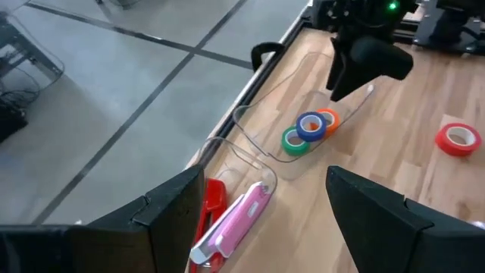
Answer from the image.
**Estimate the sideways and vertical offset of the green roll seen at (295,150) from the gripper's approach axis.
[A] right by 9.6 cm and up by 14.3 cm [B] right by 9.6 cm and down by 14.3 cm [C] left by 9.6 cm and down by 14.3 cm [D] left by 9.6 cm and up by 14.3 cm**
[B]

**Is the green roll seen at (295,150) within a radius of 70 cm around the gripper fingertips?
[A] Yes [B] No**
[A]

